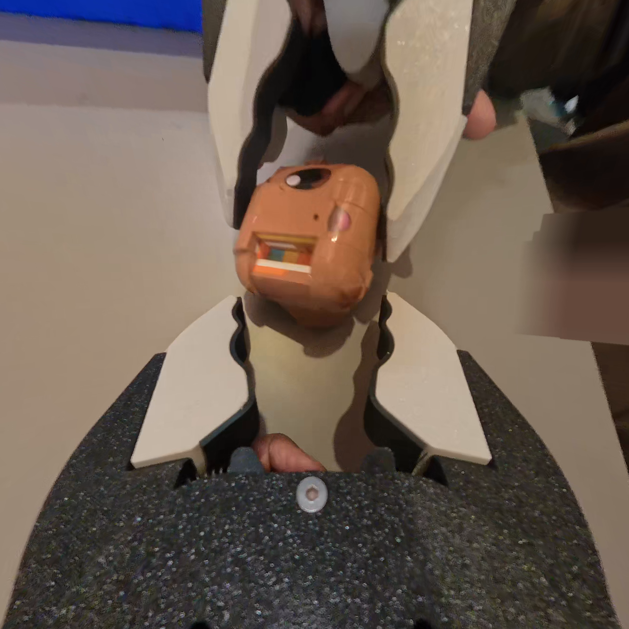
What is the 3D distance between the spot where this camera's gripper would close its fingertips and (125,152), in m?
0.159

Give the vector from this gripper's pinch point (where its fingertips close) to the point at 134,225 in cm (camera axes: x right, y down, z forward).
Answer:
(-10.7, -4.4, 1.4)

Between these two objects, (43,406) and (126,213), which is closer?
(43,406)

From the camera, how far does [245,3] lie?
9.7 cm

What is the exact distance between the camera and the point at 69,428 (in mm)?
122

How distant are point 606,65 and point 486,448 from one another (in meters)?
0.343

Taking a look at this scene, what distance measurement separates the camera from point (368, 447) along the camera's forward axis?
0.459 feet

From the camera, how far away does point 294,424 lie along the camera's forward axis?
0.138 meters

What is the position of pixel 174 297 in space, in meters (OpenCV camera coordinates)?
(-0.079, -0.010, 0.149)

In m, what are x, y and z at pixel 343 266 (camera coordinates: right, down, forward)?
(0.011, -0.018, 0.100)

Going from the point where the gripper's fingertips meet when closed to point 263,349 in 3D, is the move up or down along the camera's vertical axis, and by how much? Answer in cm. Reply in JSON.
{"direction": "down", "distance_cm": 2.9}

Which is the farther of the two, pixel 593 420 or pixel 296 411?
pixel 593 420

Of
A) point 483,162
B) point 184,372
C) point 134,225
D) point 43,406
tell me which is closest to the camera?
point 184,372

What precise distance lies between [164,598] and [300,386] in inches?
4.21

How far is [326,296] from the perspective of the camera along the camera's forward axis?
0.104 m

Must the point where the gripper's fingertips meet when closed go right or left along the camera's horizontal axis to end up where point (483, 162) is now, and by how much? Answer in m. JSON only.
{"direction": "right", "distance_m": 0.146}

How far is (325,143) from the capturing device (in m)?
0.205

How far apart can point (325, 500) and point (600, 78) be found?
0.381 m

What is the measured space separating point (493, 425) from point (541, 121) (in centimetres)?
34.2

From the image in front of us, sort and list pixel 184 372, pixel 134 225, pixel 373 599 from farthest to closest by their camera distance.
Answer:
pixel 134 225 > pixel 184 372 > pixel 373 599

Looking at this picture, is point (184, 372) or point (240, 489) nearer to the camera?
point (240, 489)

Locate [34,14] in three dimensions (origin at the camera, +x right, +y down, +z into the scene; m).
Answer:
(-0.209, -0.224, 0.198)

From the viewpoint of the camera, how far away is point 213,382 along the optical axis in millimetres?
78

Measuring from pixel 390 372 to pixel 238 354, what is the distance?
5.3cm

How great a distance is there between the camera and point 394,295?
12.0 centimetres

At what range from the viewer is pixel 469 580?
40 mm

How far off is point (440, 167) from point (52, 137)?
23.3 cm
